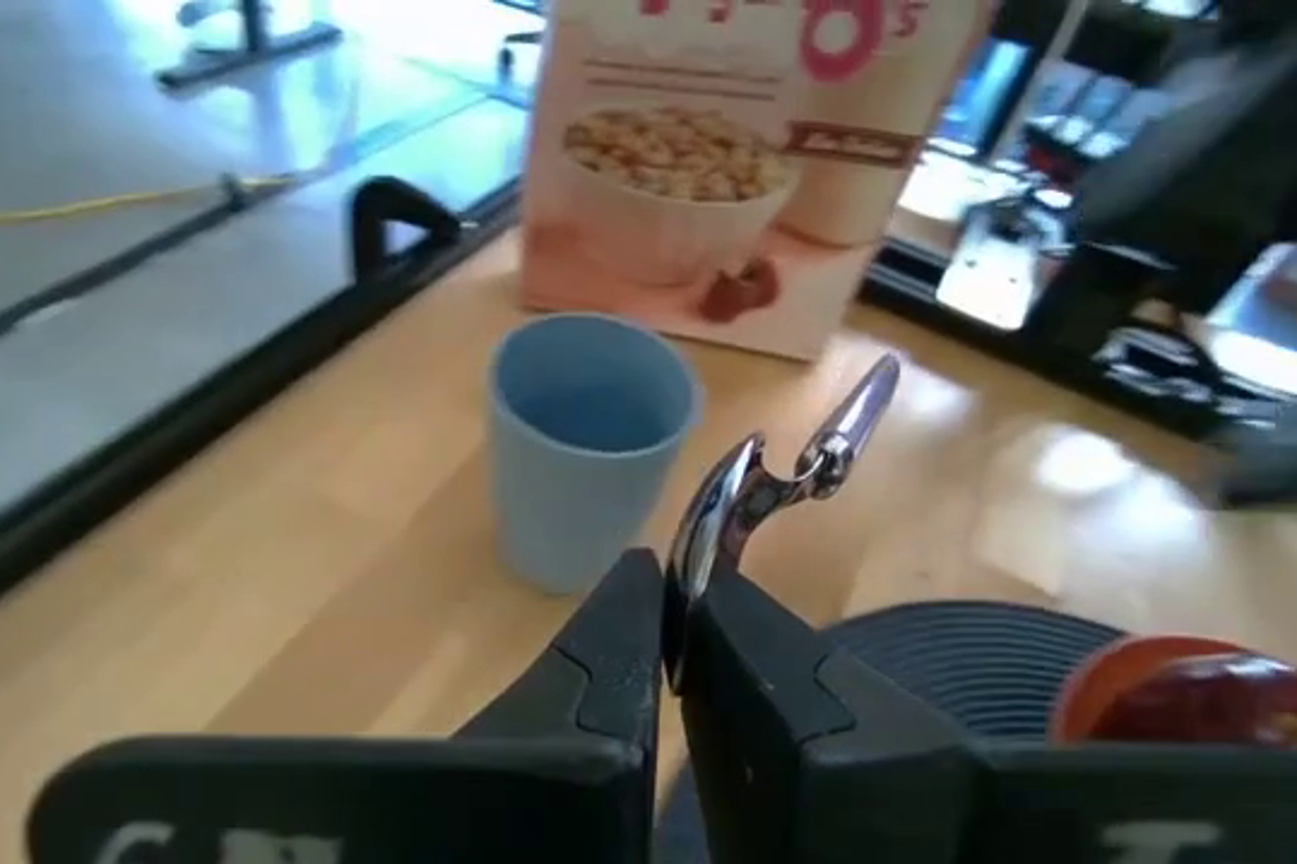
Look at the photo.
Held up as a printed transparency and seen from its printed side, which side of the package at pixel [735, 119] would the apple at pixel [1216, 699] be on, left or right?
Answer: right
Suppose the apple were placed in the package's spot. Would it appear larger in the camera image than it does now?
Answer: no
To widen the gap between the apple and the light blue cup by nudging only the light blue cup, which side of the light blue cup do you touch, right or left, in the camera's view?
Answer: right
Moving your eyes downward from the top of the picture, which do you hit first: the light blue cup or the apple?
Answer: the light blue cup
